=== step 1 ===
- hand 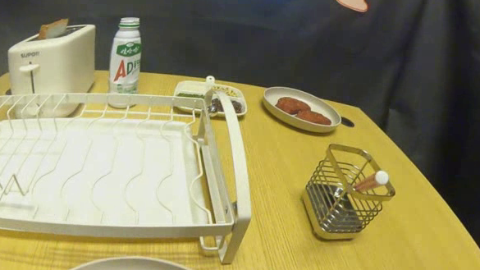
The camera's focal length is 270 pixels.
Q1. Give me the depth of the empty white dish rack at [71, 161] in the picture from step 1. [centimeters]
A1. 32

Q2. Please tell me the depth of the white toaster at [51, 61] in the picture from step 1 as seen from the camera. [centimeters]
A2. 32

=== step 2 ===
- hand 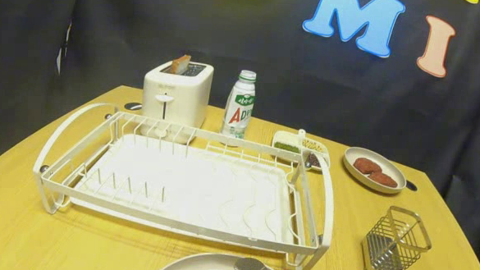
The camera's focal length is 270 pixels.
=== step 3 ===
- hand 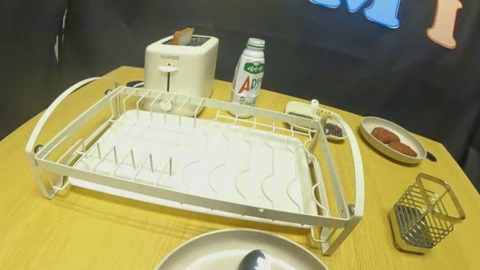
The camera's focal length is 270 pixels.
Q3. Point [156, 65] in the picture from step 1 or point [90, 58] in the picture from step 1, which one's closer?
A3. point [90, 58] in the picture from step 1

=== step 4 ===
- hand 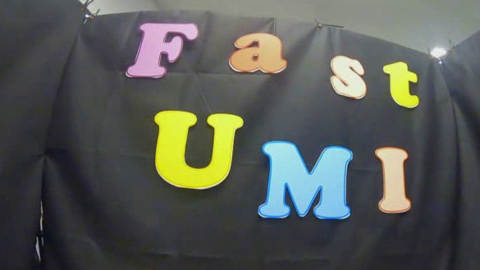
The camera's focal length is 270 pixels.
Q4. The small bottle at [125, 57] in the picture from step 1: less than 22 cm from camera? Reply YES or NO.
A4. NO

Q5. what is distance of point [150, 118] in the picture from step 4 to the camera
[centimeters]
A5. 94

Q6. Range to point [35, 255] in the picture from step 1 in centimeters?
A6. 19

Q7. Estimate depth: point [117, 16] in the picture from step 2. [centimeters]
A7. 77

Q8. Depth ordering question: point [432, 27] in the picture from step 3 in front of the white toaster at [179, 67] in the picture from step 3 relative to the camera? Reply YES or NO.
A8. NO

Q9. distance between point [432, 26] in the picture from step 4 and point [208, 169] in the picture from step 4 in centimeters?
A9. 174

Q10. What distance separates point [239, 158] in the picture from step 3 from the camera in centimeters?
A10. 44

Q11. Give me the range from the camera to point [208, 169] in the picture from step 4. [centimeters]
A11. 90

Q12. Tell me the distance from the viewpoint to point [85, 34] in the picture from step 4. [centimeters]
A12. 100

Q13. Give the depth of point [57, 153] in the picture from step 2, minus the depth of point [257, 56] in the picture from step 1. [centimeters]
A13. -40

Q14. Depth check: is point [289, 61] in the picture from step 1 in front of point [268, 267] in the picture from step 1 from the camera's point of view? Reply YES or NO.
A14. NO

